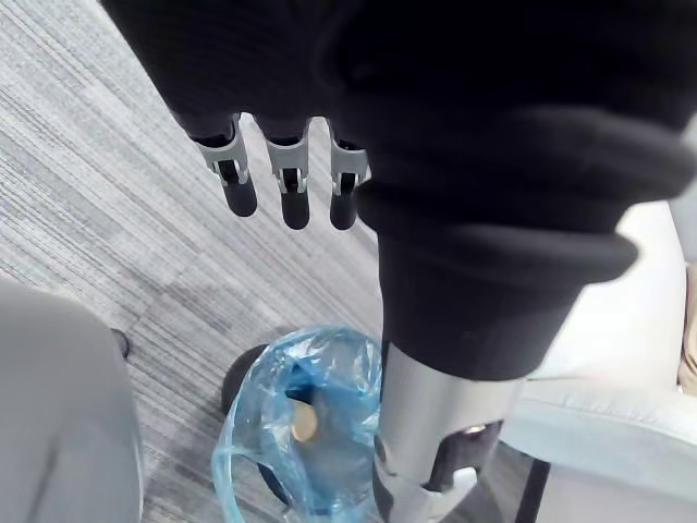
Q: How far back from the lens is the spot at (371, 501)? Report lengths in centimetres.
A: Roughly 38.9 centimetres from the viewpoint.
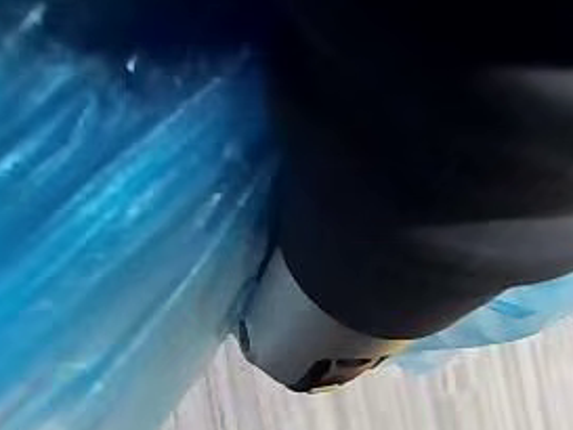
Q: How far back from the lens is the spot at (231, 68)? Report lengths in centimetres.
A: Roughly 8.2 centimetres from the viewpoint.
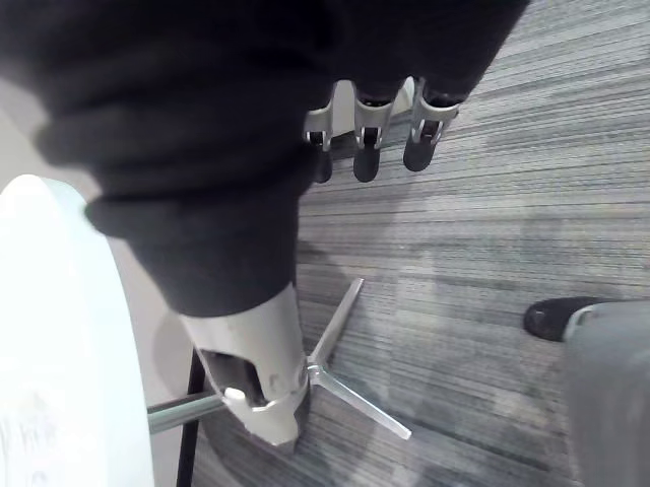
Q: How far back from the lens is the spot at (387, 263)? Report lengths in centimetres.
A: Roughly 65.9 centimetres from the viewpoint.
